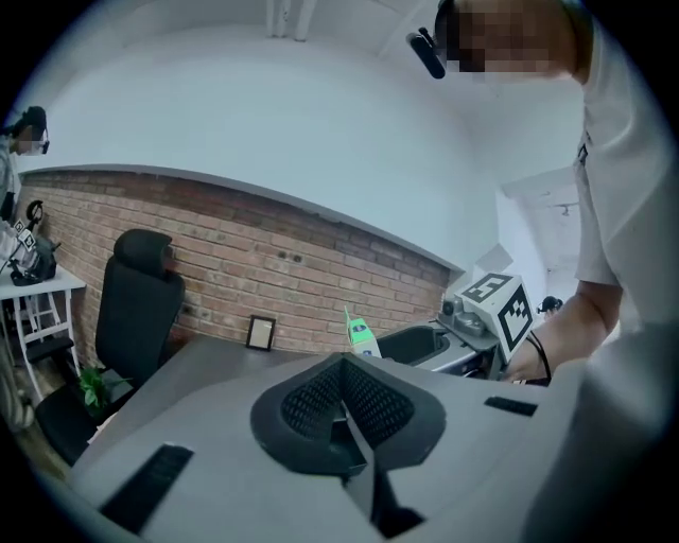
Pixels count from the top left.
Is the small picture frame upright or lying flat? Standing upright
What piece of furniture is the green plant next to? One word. Chair
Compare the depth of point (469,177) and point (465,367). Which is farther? Point (469,177)
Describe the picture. A fisheye view from a gripper shows a grey desk with a small picture frame and a bright green item, a black office chair and plant beside it, a brick and white wall behind, and people wearing head-mounted gear.
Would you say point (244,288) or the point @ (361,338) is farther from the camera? Point (244,288)
